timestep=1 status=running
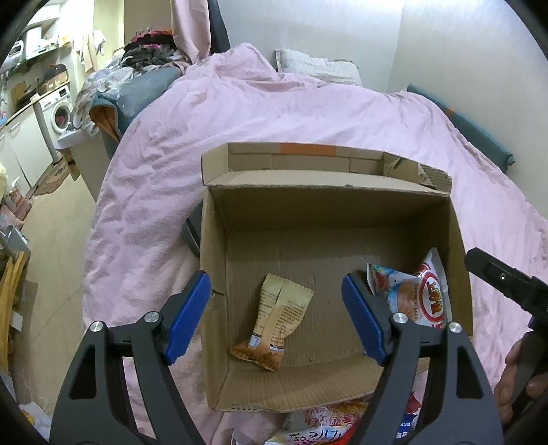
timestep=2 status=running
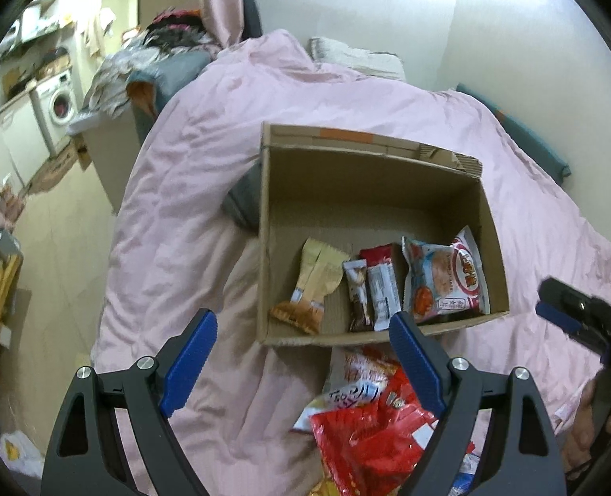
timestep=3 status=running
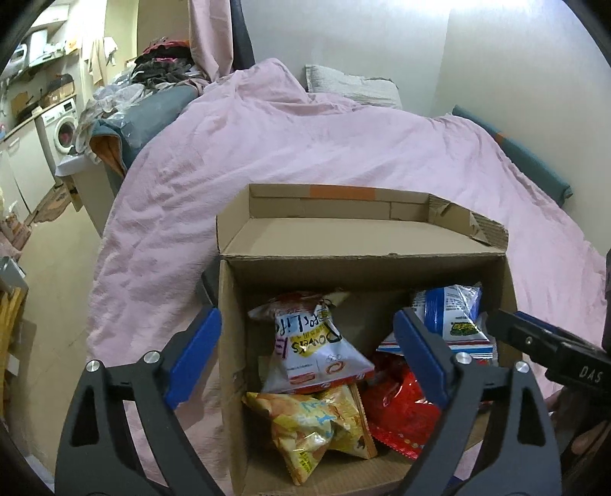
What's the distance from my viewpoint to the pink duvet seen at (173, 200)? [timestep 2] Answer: 33.3 centimeters
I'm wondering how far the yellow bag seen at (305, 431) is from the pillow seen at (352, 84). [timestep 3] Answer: 154.6 centimeters
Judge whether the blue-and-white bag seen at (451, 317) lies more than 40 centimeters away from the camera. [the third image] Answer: Nope
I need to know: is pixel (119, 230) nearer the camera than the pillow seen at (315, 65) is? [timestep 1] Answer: Yep
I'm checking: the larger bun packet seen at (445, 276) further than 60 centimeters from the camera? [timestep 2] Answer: Nope
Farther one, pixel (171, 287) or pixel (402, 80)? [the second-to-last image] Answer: Pixel (402, 80)
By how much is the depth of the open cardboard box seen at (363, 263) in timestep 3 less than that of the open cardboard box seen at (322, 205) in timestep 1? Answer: 3.2 centimeters
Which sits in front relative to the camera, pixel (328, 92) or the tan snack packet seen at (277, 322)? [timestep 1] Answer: The tan snack packet seen at (277, 322)
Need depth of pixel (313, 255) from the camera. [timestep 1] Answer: 25.7 centimeters
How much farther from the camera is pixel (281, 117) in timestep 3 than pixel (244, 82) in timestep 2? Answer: 15.1 centimeters
